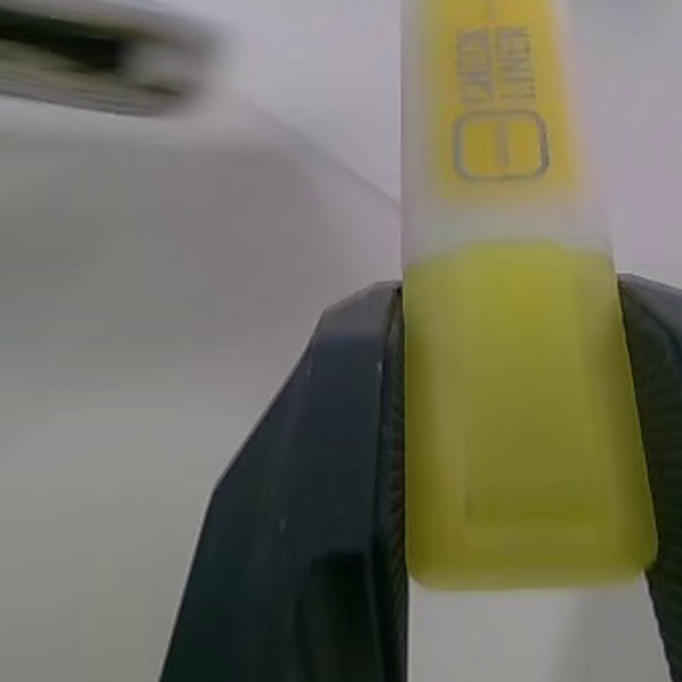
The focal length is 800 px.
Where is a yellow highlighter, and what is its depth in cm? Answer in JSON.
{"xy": [527, 466], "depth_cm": 7.7}
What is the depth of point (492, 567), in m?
0.074
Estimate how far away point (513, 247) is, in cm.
9.2
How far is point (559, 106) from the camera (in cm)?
10.4
